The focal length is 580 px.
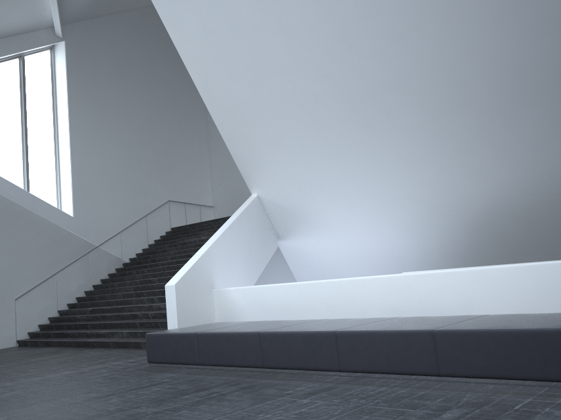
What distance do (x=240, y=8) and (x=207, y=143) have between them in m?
15.3

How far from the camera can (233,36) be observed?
12.1 meters

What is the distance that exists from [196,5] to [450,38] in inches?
208

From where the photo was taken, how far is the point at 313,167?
14.5 m

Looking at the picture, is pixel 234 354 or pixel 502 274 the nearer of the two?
pixel 234 354

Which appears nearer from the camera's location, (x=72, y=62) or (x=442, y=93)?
(x=442, y=93)

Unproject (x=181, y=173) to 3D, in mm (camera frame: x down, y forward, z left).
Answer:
(-1517, 24136, 4116)

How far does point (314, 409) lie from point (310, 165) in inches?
381

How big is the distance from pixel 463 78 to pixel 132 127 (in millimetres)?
14475

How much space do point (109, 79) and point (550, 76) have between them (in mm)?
15758

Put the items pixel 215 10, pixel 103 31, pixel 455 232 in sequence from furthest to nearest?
pixel 103 31, pixel 455 232, pixel 215 10

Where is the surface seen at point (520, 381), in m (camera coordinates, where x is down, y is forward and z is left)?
(1.49, 5.10, -2.07)

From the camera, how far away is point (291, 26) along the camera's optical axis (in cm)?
1099

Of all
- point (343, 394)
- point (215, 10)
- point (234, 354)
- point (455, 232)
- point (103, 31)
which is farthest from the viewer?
point (103, 31)

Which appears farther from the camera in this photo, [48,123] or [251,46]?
[48,123]

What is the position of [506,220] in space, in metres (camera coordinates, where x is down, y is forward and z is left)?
(0.23, 12.35, -4.76)

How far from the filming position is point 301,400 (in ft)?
18.6

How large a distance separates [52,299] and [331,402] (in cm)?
1370

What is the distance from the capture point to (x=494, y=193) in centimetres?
1186

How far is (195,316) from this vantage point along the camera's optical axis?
12184 mm

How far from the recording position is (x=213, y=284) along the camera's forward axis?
13264mm

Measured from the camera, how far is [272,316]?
12.0m

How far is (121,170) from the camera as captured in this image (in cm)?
2065
